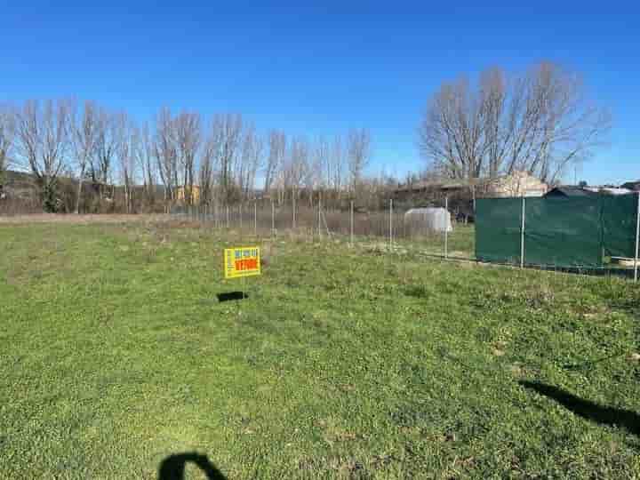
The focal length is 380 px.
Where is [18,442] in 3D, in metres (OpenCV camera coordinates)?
(-2.09, 1.40, 2.66)

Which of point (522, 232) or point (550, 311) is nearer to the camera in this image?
point (550, 311)

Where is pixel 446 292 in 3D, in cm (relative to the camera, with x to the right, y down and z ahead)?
(222, 91, 670)

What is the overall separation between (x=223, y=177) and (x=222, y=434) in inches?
1937

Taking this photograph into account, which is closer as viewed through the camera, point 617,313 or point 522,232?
point 617,313

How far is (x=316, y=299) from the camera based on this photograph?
661 centimetres

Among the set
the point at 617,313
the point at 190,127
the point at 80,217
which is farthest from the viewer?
the point at 190,127

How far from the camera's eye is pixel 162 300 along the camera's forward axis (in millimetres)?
6730

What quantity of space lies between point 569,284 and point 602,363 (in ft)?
12.0

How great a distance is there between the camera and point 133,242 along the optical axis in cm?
1670

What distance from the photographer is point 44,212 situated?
143 ft

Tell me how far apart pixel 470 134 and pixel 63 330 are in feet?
138

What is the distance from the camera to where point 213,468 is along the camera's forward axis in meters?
2.38

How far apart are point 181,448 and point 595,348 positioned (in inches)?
164

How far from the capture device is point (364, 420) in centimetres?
288

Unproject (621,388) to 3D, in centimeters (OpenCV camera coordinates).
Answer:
(257, 126, 326)

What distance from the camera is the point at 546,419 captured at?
284 cm

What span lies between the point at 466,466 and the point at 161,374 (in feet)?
9.22

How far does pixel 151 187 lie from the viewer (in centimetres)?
5022

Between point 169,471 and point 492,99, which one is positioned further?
point 492,99

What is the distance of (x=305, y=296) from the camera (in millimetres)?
6801

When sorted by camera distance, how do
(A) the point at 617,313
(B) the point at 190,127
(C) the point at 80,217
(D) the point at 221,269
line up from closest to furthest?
1. (A) the point at 617,313
2. (D) the point at 221,269
3. (C) the point at 80,217
4. (B) the point at 190,127

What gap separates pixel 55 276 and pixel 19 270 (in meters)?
1.74
